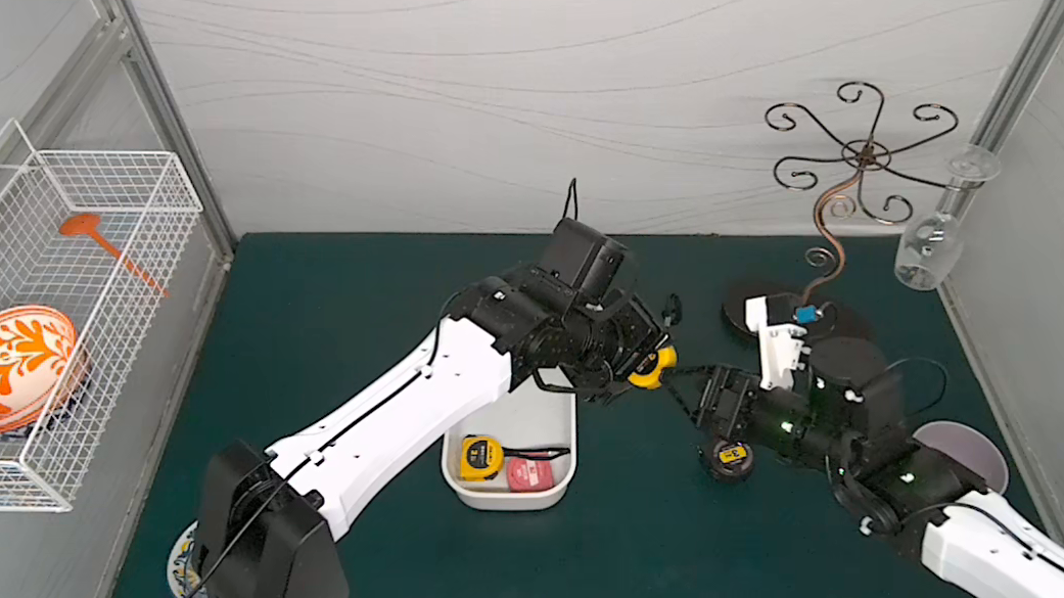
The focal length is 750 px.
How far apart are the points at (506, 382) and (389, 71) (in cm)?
63.7
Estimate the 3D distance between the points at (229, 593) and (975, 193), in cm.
116.9
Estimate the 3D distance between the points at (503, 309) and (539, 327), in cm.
3.2
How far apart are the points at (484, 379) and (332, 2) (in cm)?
63.7
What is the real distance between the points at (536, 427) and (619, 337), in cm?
32.6
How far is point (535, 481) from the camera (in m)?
0.94
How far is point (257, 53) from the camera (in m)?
1.00
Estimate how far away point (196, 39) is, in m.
0.98
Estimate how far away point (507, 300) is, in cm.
59.3
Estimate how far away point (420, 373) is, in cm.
52.9
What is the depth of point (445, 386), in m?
0.53
